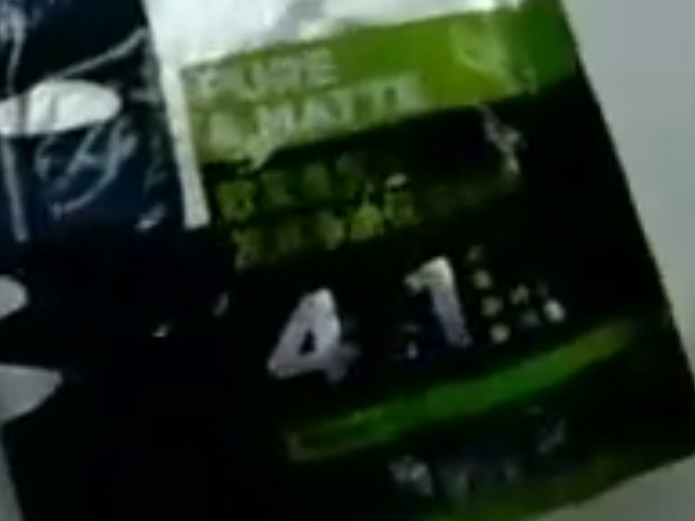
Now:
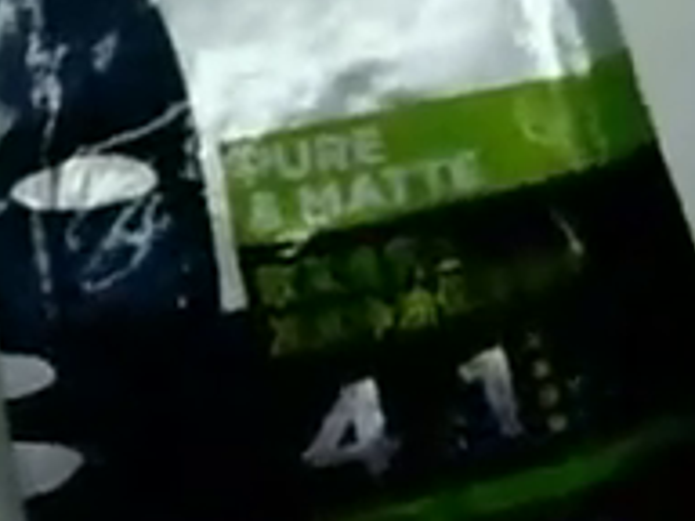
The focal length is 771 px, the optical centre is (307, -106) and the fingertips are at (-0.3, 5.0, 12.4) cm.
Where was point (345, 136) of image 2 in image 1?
[298, 59]
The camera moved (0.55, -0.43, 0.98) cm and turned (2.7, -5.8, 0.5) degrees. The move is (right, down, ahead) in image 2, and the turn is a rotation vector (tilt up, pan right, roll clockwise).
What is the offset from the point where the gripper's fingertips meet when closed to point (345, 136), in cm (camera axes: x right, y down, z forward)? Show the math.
Match in image 1: (298, 59)
Lens distortion: too large to triangulate
Depth ~ 12.2 cm
Right of the camera ~ 0.6 cm
Down from the camera ~ 4.0 cm
From the fingertips = (right, down, depth) - fingertips = (0.6, 4.0, 12.2) - (-0.3, 5.0, 12.4) = (0.9, -1.0, -0.2) cm
Between the fingers? maybe
